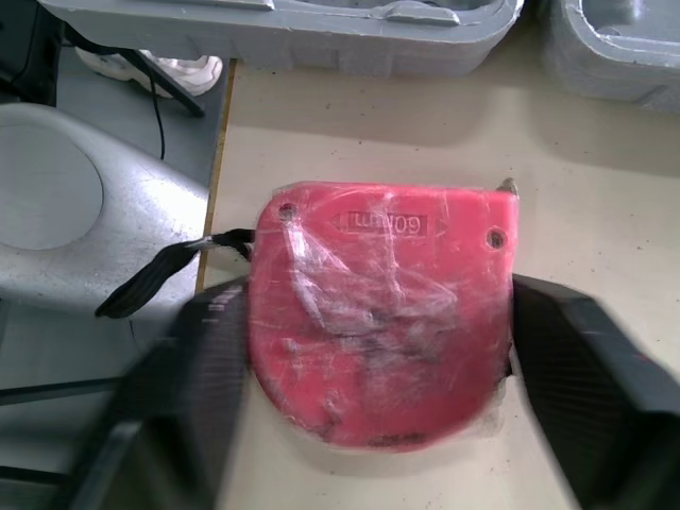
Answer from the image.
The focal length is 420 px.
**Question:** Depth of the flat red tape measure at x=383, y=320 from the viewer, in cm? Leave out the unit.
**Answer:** 8.8

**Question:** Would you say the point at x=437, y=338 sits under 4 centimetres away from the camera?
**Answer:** no

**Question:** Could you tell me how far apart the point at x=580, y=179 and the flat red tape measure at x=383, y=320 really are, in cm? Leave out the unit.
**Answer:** 6.6

